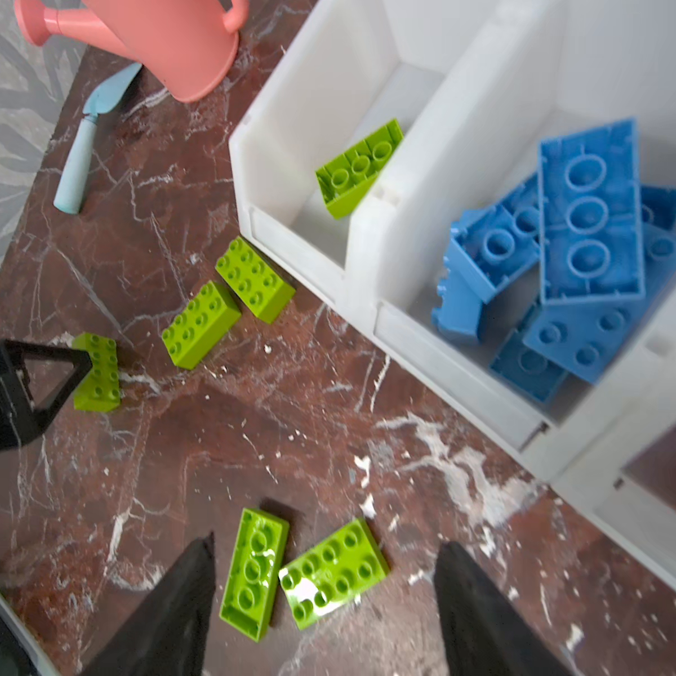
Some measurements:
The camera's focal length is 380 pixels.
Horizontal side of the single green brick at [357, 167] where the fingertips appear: left
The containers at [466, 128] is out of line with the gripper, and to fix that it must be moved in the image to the left.
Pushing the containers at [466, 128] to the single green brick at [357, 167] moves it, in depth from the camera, farther
